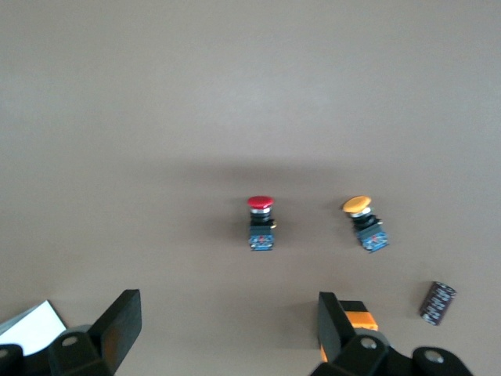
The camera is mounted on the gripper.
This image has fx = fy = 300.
| the small black cylinder overall length | 2.5 inches |
| the small black cylinder camera depth | 18.3 inches |
